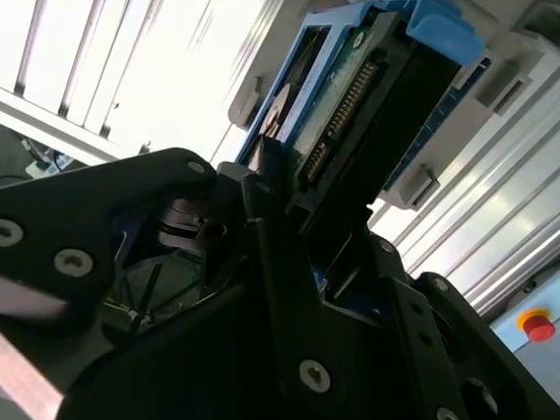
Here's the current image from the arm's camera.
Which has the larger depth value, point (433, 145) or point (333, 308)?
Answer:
point (433, 145)
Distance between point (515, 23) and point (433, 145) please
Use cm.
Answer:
11.4
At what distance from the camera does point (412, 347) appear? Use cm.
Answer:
8.2
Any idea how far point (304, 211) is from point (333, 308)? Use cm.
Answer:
3.5
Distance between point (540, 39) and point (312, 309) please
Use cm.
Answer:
31.3
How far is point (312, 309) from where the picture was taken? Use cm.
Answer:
7.9
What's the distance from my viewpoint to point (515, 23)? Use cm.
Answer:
31.5
